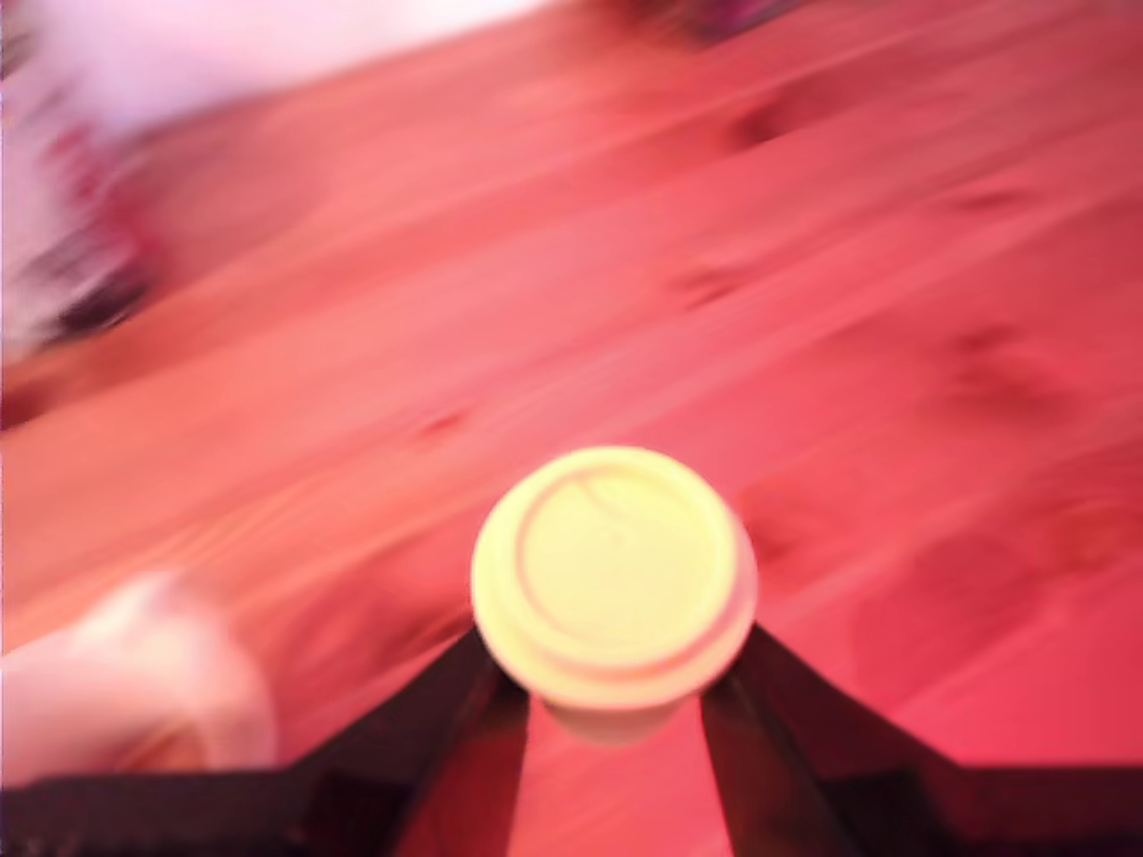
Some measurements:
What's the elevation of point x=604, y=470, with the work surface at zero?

Measured up from the work surface, point x=604, y=470 is at 0.163 meters.

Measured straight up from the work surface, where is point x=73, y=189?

Relative to the work surface, the height of point x=73, y=189 is 0.067 meters.

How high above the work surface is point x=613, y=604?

Measured up from the work surface, point x=613, y=604 is at 0.160 meters.

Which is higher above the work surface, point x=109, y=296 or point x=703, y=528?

Of point x=109, y=296 and point x=703, y=528, point x=703, y=528 is higher.

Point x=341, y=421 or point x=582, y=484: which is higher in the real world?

The one that's higher is point x=582, y=484.

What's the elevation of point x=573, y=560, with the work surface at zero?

Point x=573, y=560 is 0.161 meters above the work surface.

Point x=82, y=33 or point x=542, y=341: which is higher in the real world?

Of point x=82, y=33 and point x=542, y=341, point x=82, y=33 is higher.

